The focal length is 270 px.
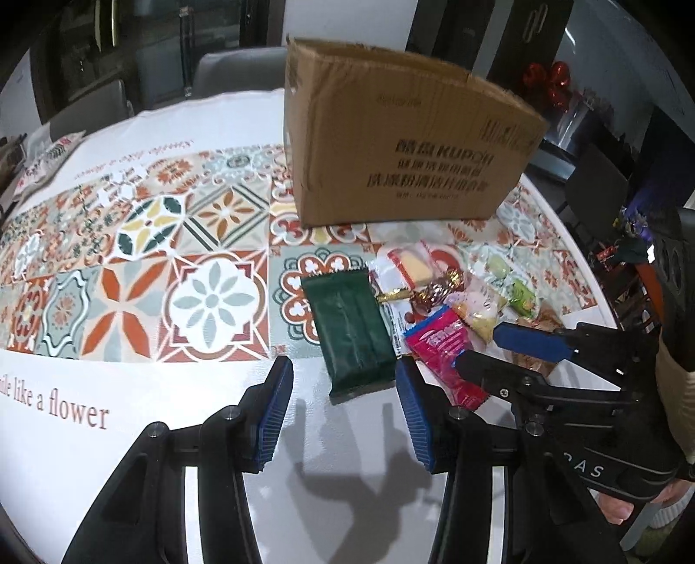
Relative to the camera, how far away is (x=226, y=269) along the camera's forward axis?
20.1cm

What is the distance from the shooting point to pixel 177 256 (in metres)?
0.201

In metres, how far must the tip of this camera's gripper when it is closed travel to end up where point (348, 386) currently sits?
0.039

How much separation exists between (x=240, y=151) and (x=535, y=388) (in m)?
0.379

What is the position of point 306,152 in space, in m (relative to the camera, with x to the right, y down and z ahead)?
(-0.026, -0.098, 0.163)

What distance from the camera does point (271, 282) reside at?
7.89 inches

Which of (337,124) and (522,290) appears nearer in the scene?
(337,124)

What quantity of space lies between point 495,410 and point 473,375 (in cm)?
7.8

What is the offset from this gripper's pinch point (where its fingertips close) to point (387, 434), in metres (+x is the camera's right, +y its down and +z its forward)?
(0.028, 0.055, 0.025)

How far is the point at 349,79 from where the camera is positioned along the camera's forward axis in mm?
118

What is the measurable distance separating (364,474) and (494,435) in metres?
0.105

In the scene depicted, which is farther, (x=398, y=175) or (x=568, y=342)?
(x=398, y=175)

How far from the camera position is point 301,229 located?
233 mm

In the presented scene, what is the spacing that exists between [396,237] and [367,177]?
0.232ft

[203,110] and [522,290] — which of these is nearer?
[522,290]

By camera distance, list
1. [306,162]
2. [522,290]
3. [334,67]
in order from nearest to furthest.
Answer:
[334,67], [306,162], [522,290]

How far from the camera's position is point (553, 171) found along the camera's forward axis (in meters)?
1.949

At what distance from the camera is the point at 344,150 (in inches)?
6.56

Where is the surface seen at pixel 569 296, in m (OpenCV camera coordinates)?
(0.284, 0.002, 0.249)

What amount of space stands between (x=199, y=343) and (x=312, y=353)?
0.269ft

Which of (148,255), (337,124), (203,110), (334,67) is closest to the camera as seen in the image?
(334,67)

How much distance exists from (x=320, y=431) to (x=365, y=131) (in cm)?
19.8

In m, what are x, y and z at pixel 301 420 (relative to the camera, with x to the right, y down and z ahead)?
(-0.027, 0.079, 0.153)

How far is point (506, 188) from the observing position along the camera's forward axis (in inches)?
9.26

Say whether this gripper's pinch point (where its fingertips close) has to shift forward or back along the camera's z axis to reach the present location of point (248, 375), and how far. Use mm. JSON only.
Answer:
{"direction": "forward", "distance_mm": 32}

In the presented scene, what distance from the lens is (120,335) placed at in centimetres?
15.6

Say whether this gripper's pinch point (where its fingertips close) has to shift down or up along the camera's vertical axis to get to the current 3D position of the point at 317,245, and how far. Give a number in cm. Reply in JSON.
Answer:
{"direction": "up", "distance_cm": 7.8}
